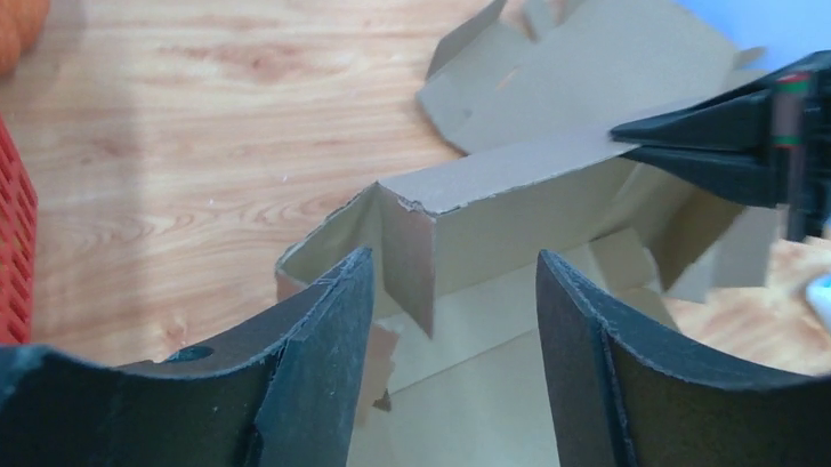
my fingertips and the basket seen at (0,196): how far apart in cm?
Close to 30.2 centimeters.
